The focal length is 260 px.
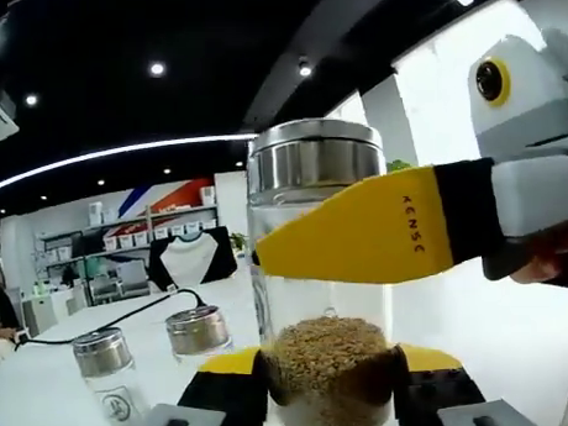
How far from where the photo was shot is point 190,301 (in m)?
0.693

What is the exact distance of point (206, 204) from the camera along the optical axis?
5121 millimetres

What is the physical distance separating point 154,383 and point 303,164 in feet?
0.949

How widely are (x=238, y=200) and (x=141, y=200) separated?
2176 millimetres

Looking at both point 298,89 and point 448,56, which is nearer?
point 448,56

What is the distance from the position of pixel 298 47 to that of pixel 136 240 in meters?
4.283

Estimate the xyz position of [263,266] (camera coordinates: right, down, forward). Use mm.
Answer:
(-5, 13, 64)

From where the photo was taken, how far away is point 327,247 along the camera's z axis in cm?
5.9

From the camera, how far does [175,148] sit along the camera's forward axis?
4669mm

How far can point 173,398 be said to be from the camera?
0.187 metres

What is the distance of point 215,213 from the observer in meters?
5.247

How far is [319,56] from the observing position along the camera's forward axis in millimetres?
2724

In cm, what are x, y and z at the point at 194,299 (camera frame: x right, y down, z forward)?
(-27.8, 25.0, 72.1)

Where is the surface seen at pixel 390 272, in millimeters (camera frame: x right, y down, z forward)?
(24, 13, 55)

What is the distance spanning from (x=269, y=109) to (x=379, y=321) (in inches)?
166.14

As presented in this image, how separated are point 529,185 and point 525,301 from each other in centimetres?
28.6

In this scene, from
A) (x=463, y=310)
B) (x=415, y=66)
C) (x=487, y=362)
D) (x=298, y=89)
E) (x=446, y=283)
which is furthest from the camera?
(x=298, y=89)

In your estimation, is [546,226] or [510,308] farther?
[510,308]

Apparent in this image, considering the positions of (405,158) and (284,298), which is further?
(405,158)

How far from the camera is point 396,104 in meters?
2.576

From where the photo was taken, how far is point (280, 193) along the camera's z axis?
0.081m

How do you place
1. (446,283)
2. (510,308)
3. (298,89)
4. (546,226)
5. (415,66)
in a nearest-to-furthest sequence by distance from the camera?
(546,226), (510,308), (446,283), (415,66), (298,89)

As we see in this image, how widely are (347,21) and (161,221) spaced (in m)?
4.604
